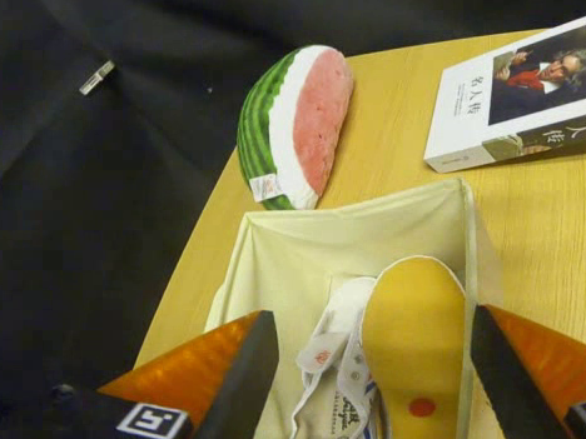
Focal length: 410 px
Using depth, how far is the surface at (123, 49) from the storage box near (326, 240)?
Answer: 32.7 in
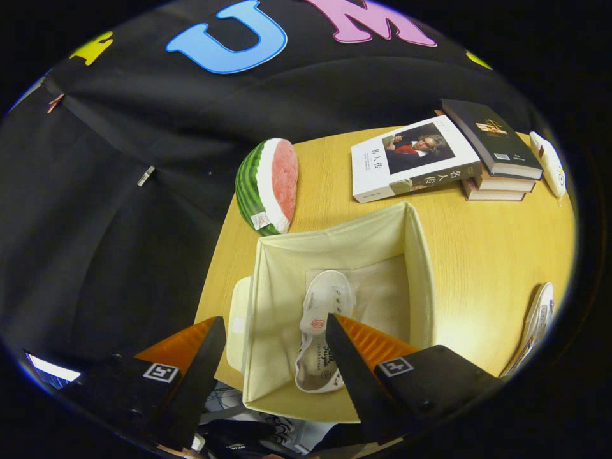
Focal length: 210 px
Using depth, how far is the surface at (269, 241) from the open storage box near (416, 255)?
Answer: 7.0 in
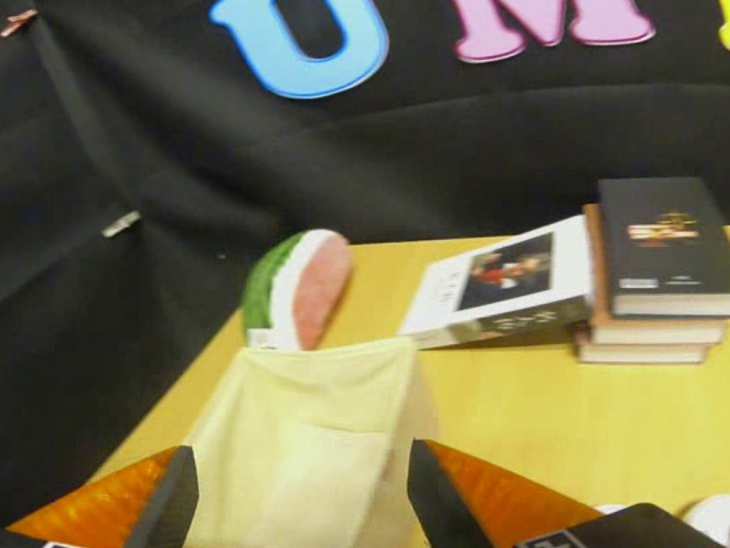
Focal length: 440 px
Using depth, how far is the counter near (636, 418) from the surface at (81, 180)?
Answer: 48.2 in
